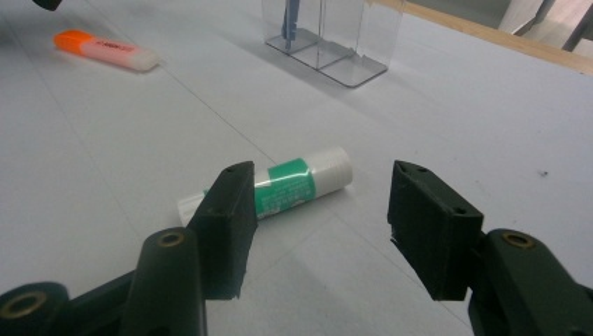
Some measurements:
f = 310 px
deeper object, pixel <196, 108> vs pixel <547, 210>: pixel <196, 108>
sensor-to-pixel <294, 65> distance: 11.7 in
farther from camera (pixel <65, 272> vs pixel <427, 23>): pixel <427, 23>
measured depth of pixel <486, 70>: 11.6 in
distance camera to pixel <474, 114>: 9.7 in
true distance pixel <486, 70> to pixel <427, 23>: 4.6 in
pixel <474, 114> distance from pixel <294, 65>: 6.5 in
